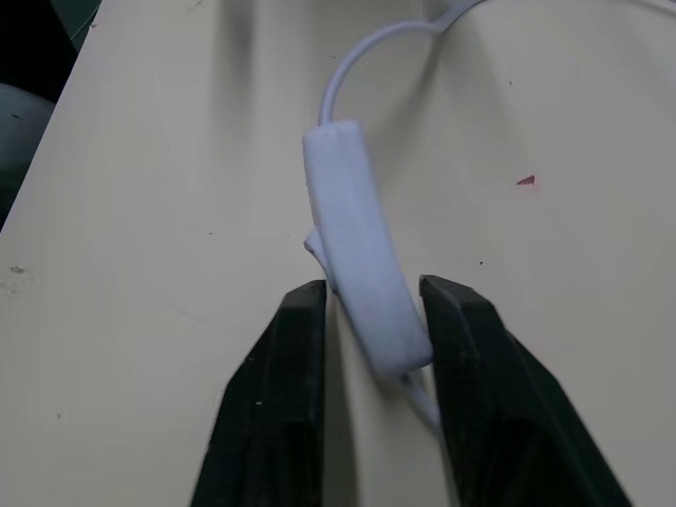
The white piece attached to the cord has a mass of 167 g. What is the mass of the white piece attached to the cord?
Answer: The white piece attached to the cord has a mass of 167 g.
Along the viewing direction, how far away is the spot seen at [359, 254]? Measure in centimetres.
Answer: It's 8.8 cm away.
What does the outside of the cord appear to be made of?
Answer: The outside of the cord appears to be made of smooth, flexible plastic or rubber.
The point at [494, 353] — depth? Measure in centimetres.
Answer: It's 6.7 cm away.
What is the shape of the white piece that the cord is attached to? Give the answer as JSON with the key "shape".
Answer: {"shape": "elongated rectangular block"}
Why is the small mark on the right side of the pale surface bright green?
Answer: The small mark on the right side of the surface is red, not green.
